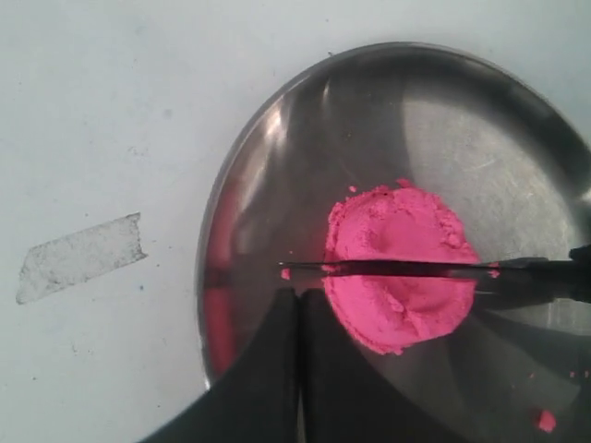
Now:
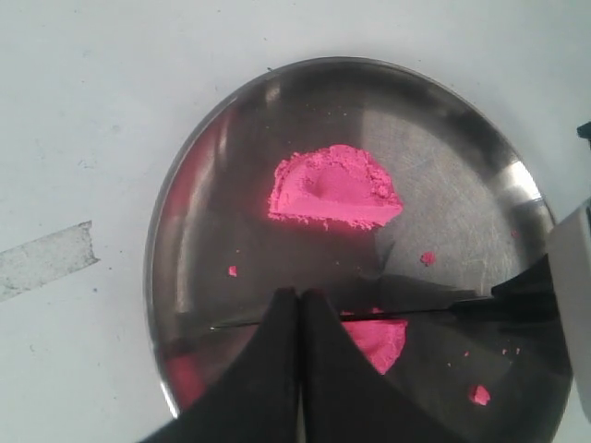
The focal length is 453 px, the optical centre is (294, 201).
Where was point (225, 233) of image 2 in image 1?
[279, 233]
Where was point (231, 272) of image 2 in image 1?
[284, 276]
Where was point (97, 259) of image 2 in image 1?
[145, 255]
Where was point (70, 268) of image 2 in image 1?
[117, 263]
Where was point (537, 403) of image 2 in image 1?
out of view
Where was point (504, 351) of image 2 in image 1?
[572, 373]
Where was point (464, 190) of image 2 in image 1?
[535, 195]
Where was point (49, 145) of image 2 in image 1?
[97, 129]
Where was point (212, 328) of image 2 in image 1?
hidden
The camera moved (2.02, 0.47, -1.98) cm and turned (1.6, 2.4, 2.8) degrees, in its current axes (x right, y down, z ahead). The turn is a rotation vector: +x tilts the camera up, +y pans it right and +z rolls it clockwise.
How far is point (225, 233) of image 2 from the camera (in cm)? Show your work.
Match in image 1: (279, 233)
Lens distortion: small
Corrected for the turn = (279, 233) rotated by (-1.6, -2.4, -2.8) degrees = (262, 247)
Parallax in x = 262 - 225 = 37 px
Pixels from centre = 262 - 294 = -32 px
Depth = (focal length · move right - pixels from centre · move ahead) / parallax = (453 · 2.02 - (-32) · (-1.98)) / 37 = (915.06 - 63.36) / 37 = 851.7 / 37 = 23.0 cm
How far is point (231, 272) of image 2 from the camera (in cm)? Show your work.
Match in image 1: (284, 276)
Lens distortion: small
Corrected for the turn = (284, 276) rotated by (-1.6, -2.4, -2.8) degrees = (269, 290)
Parallax in x = 269 - 231 = 38 px
Pixels from centre = 269 - 294 = -25 px
Depth = (focal length · move right - pixels from centre · move ahead) / parallax = (453 · 2.02 - (-25) · (-1.98)) / 38 = (915.06 - 49.5) / 38 = 865.56 / 38 = 22.8 cm
